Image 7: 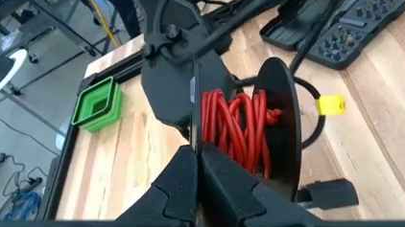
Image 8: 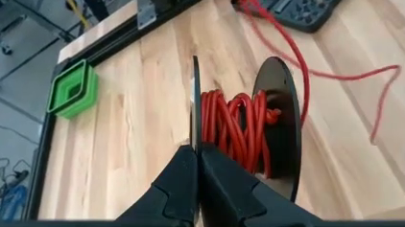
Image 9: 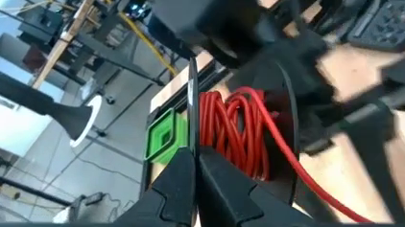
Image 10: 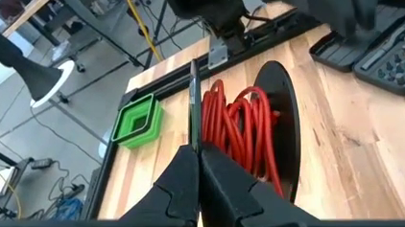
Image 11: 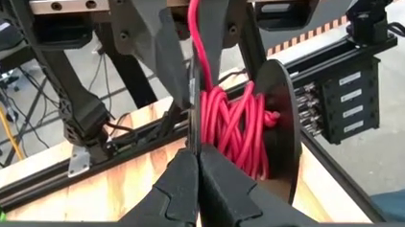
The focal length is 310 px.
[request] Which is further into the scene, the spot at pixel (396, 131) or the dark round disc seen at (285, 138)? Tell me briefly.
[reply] Probably the spot at pixel (396, 131).
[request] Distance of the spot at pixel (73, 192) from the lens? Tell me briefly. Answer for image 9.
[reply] It's about 3777 millimetres away.
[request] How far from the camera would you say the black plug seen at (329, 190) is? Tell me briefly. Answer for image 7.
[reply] Looks like 250 millimetres.
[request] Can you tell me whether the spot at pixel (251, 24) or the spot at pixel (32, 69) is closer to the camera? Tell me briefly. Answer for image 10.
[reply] Pretty sure it's the spot at pixel (251, 24).
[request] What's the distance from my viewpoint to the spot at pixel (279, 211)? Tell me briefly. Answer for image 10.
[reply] It's 64 millimetres away.
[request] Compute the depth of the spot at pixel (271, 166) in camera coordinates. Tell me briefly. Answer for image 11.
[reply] Maybe 128 millimetres.
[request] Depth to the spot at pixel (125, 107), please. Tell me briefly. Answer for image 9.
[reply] 3897 millimetres.
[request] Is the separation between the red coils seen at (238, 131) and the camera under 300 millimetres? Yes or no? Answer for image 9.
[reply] Yes.
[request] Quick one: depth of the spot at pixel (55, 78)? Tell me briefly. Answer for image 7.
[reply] It's about 3292 millimetres away.
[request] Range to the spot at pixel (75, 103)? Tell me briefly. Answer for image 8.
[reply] The camera is 677 millimetres from the spot at pixel (75, 103).
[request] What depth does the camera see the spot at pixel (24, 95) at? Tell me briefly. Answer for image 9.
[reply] It's about 1918 millimetres away.
